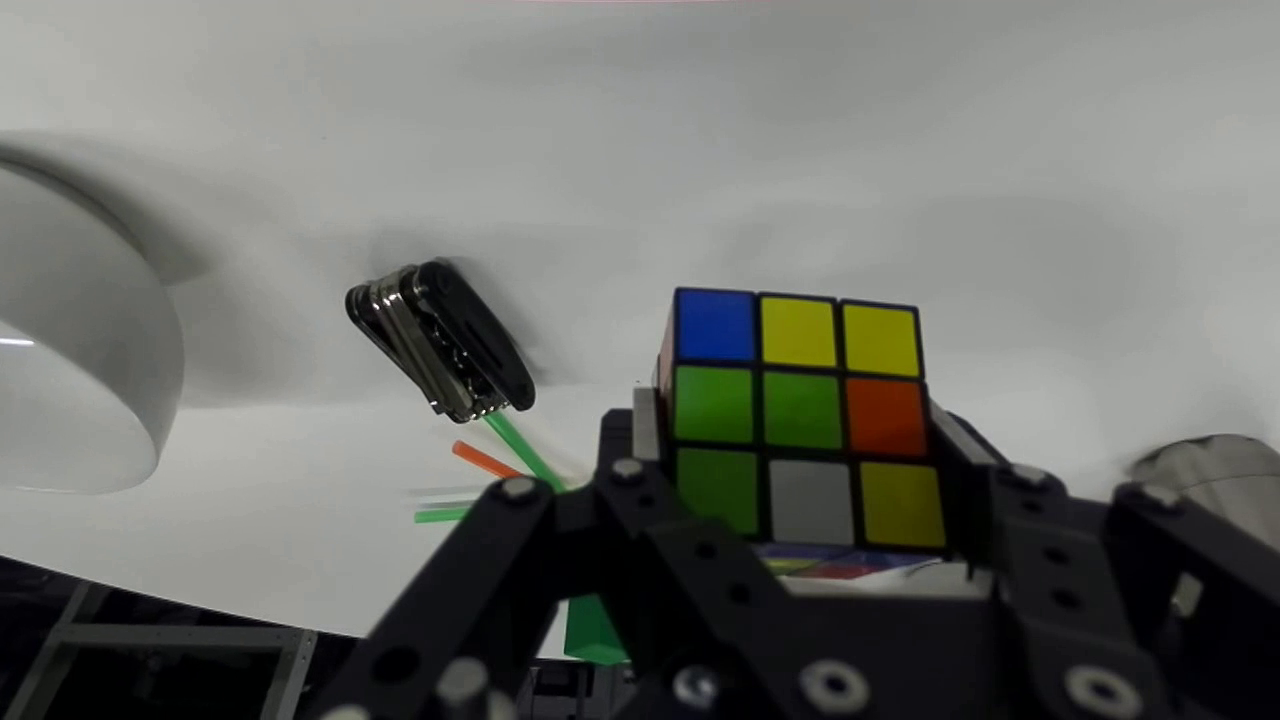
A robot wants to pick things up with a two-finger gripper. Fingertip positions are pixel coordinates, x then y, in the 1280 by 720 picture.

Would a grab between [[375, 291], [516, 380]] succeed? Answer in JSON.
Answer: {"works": false, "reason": "slips"}

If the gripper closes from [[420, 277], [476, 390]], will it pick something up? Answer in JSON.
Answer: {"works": false, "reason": "too_narrow"}

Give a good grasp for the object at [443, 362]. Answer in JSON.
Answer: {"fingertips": [[374, 351], [533, 326]]}

